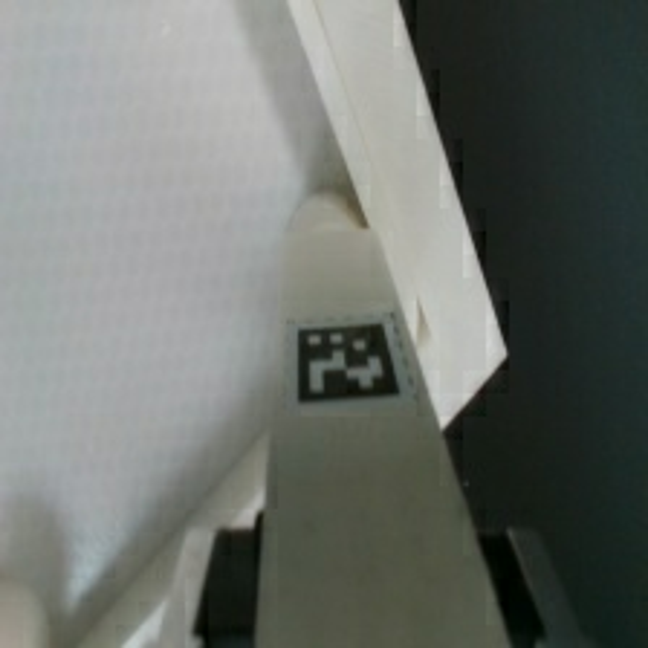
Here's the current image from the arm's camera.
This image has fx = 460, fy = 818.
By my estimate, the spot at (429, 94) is 17.1 centimetres from the camera.
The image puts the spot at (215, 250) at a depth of 17.3 centimetres.
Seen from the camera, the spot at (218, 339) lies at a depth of 18.1 centimetres.
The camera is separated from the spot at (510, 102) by 17.4 centimetres.
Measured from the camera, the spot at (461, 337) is 16.3 centimetres away.
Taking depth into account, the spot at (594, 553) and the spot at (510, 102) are 13.3 centimetres apart.
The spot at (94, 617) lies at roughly 20.0 centimetres from the camera.
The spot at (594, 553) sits 22.0 centimetres from the camera.
